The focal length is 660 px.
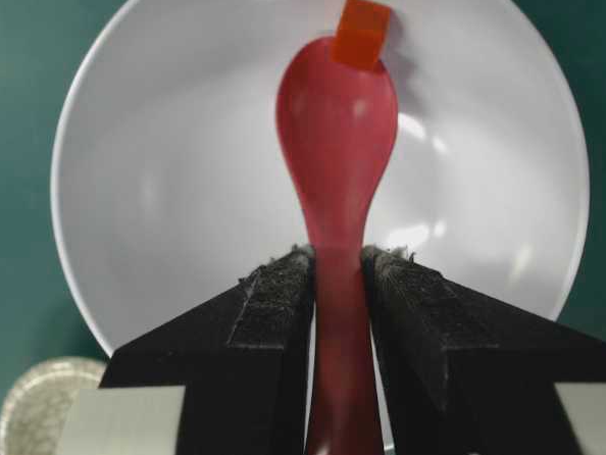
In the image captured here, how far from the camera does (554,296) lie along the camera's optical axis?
19.3cm

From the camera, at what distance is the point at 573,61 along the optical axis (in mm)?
244

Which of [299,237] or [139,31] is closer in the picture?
[139,31]

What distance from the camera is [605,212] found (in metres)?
0.253

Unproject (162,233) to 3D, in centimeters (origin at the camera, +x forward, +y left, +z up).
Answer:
(23.0, 4.9, -0.2)

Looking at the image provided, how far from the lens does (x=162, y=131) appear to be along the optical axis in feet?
0.734

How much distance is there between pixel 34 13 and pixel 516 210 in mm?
192

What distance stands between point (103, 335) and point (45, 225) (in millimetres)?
85

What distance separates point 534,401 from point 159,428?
4.2 centimetres

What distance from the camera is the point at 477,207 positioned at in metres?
0.222

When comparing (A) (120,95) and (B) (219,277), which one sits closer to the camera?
(A) (120,95)

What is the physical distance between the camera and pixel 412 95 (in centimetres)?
22.6

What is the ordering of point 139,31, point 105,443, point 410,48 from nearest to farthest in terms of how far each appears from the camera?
1. point 105,443
2. point 139,31
3. point 410,48

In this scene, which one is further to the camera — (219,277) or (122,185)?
(219,277)

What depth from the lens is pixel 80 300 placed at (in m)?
0.201

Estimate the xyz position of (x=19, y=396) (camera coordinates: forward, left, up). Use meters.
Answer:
(0.250, 0.107, -0.064)

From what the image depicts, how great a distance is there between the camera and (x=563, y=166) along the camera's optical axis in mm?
193

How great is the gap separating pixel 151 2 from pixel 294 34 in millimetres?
52

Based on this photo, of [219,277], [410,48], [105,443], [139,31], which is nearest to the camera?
[105,443]

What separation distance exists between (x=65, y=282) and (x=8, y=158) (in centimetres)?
5.4

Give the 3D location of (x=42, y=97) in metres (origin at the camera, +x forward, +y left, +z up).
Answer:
(0.260, 0.102, 0.051)

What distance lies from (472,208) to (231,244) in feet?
0.288

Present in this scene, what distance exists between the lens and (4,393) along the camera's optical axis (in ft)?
0.924
